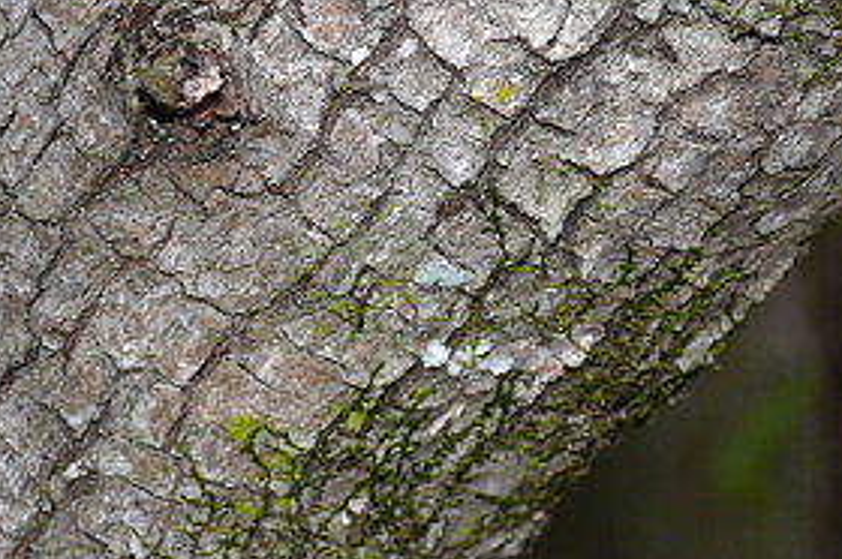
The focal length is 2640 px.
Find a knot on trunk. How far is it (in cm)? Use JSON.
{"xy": [190, 73], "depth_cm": 32.4}
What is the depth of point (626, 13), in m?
0.317
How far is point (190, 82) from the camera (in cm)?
32.4
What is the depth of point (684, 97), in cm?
32.3
